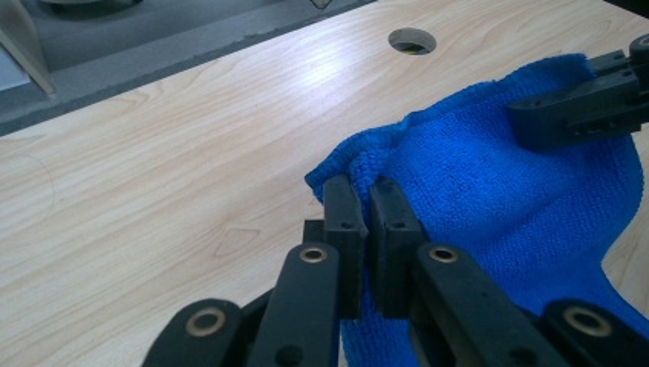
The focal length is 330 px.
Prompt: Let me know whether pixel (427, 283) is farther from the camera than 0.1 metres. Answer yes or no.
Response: No

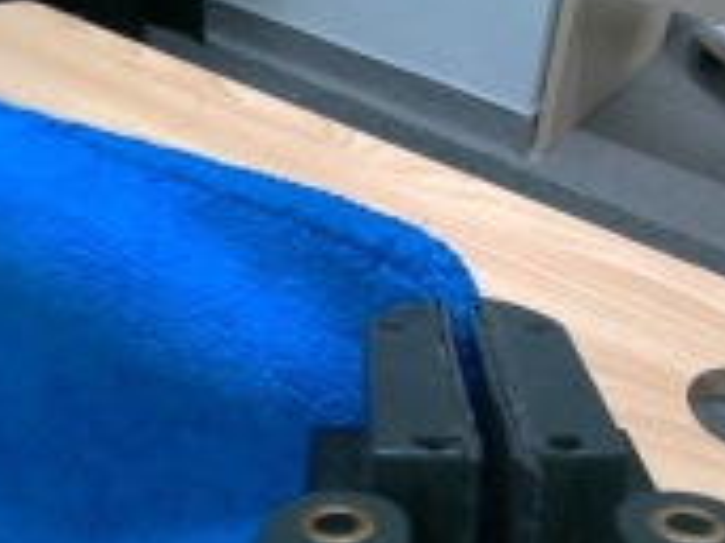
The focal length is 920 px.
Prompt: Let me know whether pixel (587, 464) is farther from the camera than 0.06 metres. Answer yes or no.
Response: Yes

